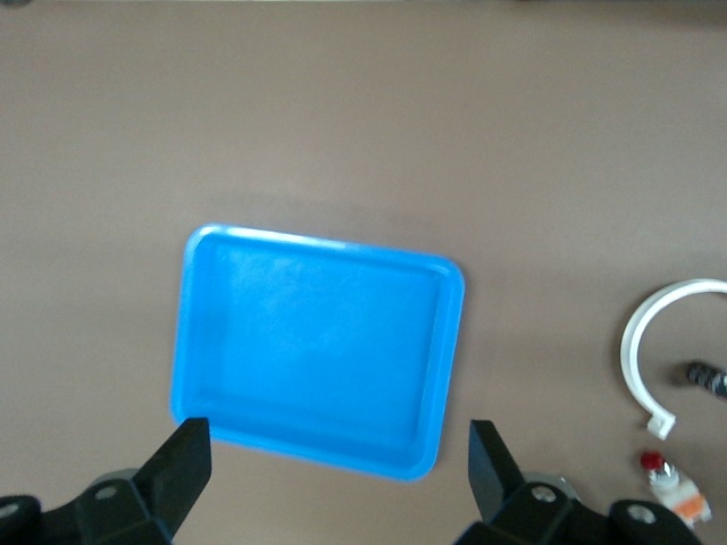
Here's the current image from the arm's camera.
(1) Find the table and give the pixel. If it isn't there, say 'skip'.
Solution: (329, 505)
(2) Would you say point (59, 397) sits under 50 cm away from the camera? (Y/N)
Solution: N
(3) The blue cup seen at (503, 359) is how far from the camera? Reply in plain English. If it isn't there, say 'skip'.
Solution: skip
